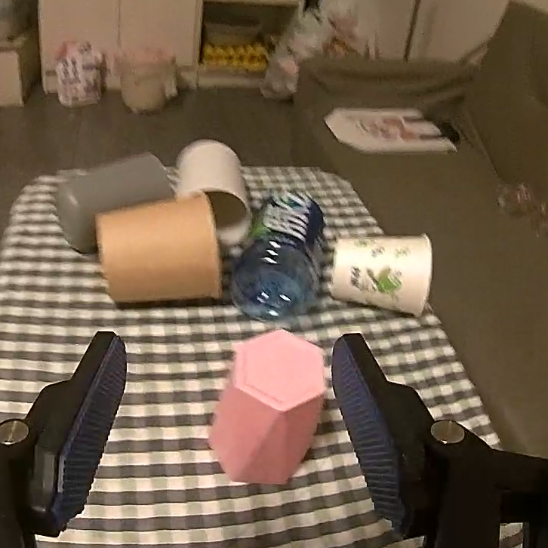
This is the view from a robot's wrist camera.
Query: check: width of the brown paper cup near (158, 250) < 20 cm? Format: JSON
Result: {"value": true}
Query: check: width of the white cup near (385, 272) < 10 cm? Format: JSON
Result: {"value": true}
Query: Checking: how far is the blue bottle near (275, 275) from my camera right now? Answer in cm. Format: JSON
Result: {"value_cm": 35.3}
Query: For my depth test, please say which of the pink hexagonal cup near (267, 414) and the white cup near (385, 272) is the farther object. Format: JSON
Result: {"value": "white cup"}
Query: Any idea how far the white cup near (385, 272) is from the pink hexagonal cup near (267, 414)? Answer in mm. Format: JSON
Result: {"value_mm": 193}
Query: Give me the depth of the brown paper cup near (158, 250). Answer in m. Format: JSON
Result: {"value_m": 0.344}
